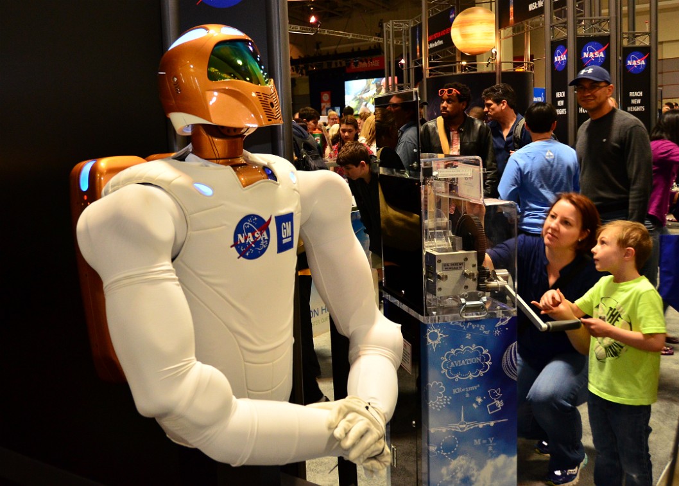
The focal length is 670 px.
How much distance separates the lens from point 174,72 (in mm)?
1327

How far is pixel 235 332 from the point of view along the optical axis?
4.45ft

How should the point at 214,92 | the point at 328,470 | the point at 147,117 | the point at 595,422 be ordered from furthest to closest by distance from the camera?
the point at 328,470 → the point at 595,422 → the point at 147,117 → the point at 214,92

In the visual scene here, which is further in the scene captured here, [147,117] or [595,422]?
[595,422]

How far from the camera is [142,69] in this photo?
6.07 feet

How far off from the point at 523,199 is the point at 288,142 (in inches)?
82.1

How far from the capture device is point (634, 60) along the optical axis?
8898 mm

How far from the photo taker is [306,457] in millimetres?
1288

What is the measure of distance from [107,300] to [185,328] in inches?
6.0

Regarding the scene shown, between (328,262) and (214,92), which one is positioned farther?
(328,262)

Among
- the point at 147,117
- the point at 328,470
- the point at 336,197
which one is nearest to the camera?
the point at 336,197

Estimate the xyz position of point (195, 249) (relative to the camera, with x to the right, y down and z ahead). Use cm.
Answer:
(-28, 1, 130)

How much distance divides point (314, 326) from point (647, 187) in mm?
2281

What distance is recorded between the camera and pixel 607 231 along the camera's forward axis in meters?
2.47

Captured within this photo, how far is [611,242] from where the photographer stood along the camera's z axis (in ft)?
7.97

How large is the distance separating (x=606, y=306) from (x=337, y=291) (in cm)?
131

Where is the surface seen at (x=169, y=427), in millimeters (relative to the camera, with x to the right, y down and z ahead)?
(-313, 338, 1230)

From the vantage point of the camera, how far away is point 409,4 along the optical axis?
18438 mm

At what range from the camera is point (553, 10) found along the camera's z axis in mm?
7730

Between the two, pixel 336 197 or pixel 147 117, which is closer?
pixel 336 197

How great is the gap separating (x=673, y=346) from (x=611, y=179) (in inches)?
59.1

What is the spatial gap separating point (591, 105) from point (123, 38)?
2.78 metres

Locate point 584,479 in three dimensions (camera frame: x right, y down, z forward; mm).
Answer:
(1058, 1017, 2889)
